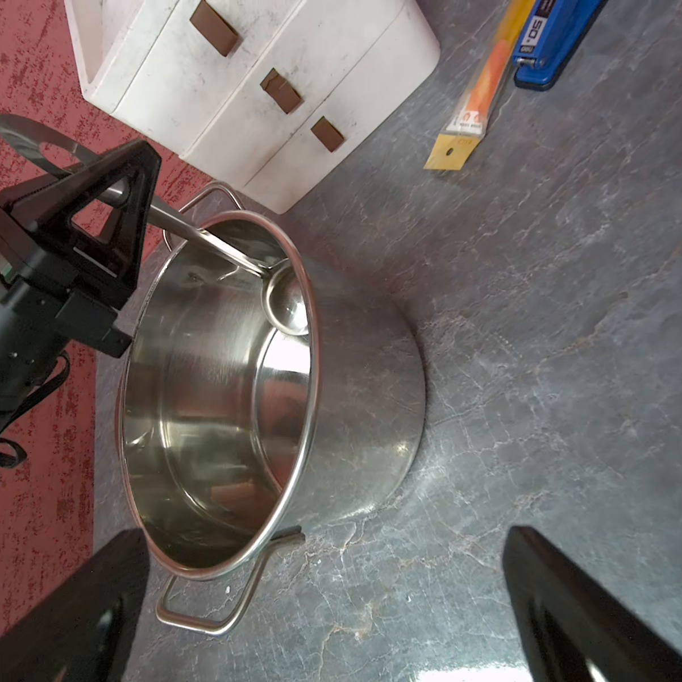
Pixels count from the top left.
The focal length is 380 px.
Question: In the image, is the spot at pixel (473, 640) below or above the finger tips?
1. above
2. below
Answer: 2. below

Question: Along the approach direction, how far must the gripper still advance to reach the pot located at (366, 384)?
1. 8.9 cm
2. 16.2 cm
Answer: 2. 16.2 cm

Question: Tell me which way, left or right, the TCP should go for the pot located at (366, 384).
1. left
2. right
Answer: 2. right

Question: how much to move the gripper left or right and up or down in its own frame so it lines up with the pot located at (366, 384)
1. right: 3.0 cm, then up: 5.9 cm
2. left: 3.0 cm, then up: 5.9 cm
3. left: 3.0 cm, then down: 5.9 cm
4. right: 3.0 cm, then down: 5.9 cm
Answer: 4. right: 3.0 cm, then down: 5.9 cm

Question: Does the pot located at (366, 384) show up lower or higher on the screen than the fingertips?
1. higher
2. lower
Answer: 1. higher

